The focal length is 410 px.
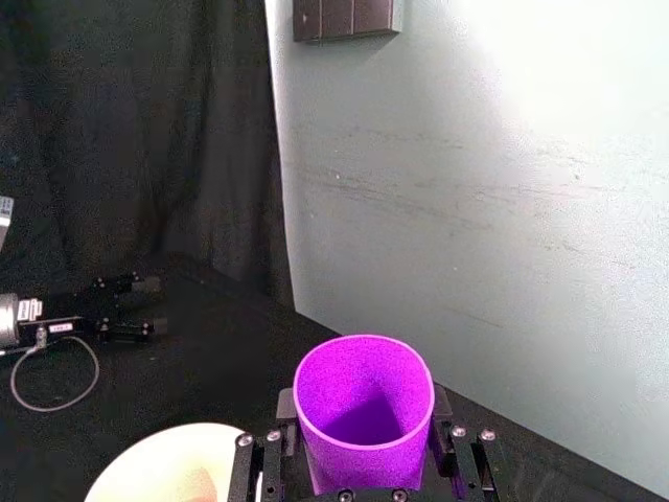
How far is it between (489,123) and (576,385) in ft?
1.546

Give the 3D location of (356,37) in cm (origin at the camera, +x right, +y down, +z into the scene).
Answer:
(4.6, -42.9, 81.9)

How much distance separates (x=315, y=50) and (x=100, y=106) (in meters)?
0.462

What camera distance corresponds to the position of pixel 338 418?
17.0 cm

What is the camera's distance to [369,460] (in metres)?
0.128

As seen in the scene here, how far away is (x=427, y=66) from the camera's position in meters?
0.745

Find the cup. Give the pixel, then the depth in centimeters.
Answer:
(363, 418), 17.2 centimeters

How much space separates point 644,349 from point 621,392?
8.7 cm

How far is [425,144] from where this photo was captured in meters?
0.783

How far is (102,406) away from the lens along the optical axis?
49.3 cm

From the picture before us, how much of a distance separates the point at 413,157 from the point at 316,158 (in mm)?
271

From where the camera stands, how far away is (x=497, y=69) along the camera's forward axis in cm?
66.5

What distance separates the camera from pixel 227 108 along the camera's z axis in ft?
3.149

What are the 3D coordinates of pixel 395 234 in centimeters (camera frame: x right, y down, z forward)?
(13.3, -3.6, 88.4)

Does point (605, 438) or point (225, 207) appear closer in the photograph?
point (605, 438)

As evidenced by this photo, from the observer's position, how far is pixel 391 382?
0.163 m

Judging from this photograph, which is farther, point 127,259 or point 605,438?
point 127,259

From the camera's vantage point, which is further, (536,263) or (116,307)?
(536,263)
